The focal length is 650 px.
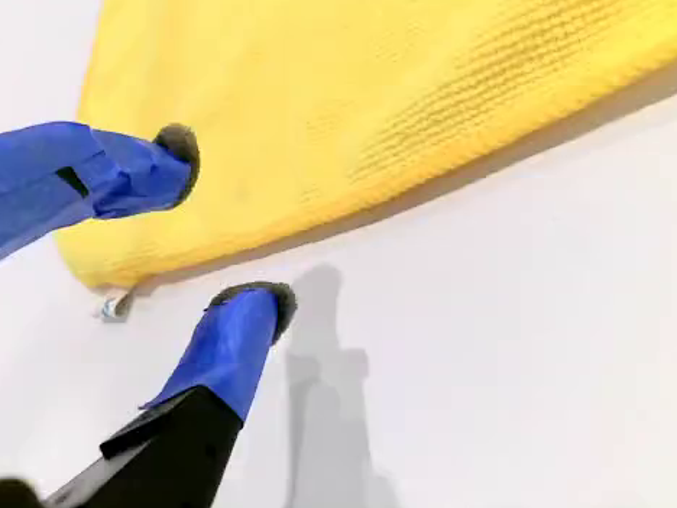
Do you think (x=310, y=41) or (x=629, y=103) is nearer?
(x=629, y=103)

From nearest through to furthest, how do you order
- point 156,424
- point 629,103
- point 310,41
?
point 156,424, point 629,103, point 310,41

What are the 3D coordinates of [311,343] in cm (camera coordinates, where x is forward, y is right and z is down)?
(17.2, -0.7, 2.3)

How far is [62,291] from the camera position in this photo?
0.902ft

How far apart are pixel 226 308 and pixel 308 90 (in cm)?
9.2

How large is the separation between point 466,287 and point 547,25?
0.057 meters

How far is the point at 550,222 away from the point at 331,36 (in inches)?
3.67

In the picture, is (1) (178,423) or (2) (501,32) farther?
(2) (501,32)

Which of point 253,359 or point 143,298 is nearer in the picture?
point 253,359

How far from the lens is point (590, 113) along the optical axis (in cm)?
13.5

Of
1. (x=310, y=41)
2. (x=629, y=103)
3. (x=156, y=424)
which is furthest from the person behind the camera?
(x=310, y=41)

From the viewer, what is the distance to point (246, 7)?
0.760 ft

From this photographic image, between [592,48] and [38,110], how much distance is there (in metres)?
0.334

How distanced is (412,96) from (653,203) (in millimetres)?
59

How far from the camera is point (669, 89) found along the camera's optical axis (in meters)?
0.126

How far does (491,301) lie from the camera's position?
14.1cm

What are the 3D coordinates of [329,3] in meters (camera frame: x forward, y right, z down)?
(0.198, -0.003, -0.077)

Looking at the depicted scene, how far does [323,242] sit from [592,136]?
74 mm

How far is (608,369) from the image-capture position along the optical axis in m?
0.122

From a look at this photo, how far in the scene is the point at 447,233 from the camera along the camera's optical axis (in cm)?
15.2

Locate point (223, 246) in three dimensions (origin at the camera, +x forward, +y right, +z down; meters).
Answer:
(0.203, -0.036, -0.002)

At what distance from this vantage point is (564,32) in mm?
131

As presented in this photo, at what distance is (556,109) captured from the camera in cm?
13.3
